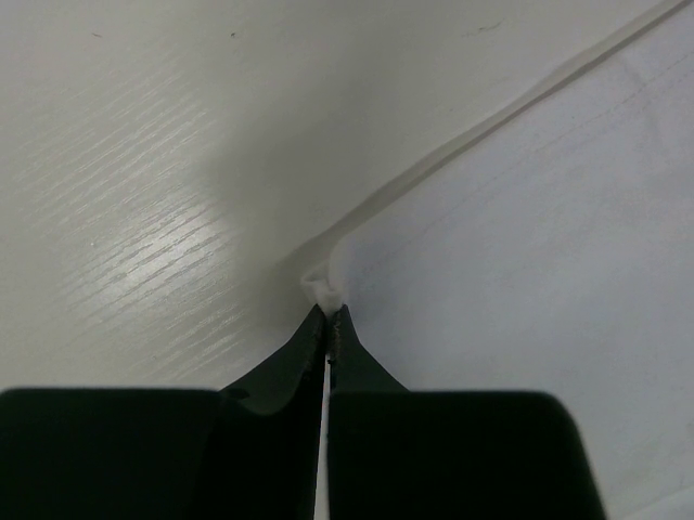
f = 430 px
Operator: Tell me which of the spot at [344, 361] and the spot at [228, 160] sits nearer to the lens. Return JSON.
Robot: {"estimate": "spot at [344, 361]"}
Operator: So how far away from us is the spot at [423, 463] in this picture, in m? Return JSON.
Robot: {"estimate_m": 0.031}
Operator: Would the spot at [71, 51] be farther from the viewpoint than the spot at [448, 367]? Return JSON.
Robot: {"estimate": false}
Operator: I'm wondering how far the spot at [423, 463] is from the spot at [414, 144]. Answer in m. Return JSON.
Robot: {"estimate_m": 0.122}
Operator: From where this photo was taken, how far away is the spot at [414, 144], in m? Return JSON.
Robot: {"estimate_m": 0.139}
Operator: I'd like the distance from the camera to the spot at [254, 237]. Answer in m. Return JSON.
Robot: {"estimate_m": 0.141}
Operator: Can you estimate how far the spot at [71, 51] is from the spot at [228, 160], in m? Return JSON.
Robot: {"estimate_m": 0.052}
